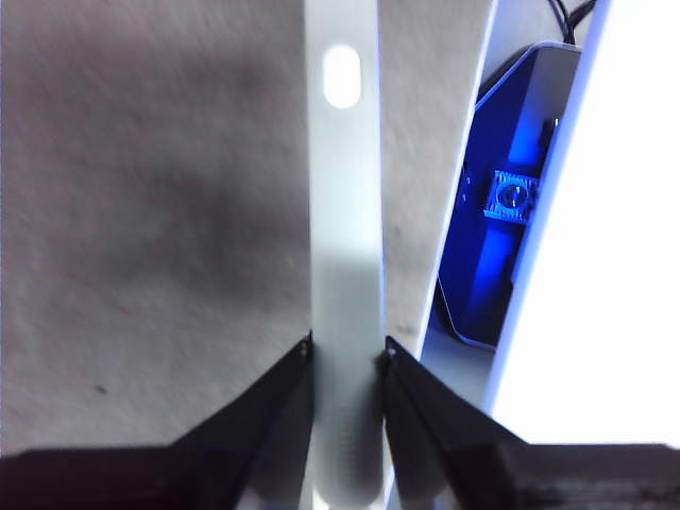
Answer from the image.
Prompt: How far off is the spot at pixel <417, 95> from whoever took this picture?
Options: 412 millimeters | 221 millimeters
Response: 221 millimeters

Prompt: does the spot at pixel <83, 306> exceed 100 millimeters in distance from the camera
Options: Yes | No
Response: Yes

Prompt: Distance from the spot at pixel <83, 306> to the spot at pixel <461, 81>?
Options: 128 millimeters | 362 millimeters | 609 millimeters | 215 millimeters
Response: 215 millimeters

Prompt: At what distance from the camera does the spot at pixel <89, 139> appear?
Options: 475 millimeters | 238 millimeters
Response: 238 millimeters

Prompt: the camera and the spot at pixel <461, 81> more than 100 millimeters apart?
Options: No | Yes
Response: Yes

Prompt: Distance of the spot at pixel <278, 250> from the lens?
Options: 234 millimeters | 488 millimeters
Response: 234 millimeters

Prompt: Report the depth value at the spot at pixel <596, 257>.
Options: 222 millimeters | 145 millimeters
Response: 222 millimeters

